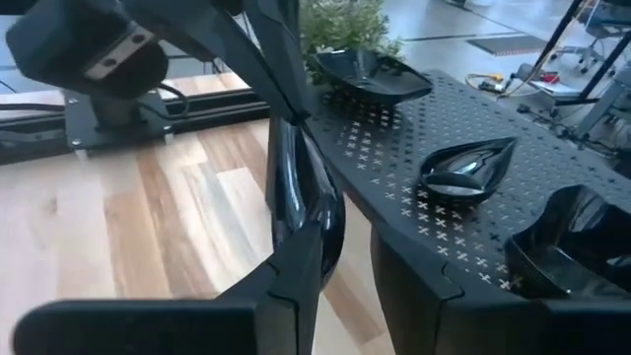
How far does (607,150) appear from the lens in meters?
2.349

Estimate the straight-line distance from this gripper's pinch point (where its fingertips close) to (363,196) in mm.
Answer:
102

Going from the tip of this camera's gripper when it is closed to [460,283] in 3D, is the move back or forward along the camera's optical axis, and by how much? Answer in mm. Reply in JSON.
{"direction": "back", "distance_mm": 45}

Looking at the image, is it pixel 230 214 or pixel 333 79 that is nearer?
pixel 333 79

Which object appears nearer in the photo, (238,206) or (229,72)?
(238,206)

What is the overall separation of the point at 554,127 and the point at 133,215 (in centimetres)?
303.7

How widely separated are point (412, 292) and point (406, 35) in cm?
393.8

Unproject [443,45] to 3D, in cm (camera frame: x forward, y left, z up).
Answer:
(349.5, -139.3, 146.2)

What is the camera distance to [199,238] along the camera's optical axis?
347mm

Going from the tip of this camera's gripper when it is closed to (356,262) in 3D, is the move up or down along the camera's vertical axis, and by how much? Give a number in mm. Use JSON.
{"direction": "down", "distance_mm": 73}

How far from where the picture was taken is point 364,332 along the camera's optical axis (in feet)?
0.970

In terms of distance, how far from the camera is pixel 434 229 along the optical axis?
0.195 m

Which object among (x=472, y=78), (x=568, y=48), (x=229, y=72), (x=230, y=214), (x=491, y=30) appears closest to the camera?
(x=230, y=214)

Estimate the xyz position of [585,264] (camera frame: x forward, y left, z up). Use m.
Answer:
(0.166, -0.140, -0.044)

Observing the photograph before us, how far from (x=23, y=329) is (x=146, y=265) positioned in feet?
1.037

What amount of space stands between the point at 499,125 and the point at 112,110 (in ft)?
1.496

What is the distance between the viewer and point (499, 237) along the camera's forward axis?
19.8 cm

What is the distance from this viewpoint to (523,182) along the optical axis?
9.69 inches

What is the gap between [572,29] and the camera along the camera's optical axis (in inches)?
134.50

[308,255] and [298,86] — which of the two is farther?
[298,86]

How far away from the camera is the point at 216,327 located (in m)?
0.036

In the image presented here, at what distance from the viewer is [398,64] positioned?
0.987ft

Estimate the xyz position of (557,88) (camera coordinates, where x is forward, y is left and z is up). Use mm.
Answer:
(2761, -2099, 792)

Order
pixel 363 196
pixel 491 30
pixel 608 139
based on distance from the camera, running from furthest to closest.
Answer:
pixel 491 30 → pixel 608 139 → pixel 363 196

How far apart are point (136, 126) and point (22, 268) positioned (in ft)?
0.688

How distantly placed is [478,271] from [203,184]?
0.332 meters

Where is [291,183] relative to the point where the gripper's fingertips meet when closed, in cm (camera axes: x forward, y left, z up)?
(2.3, 2.1, 1.7)
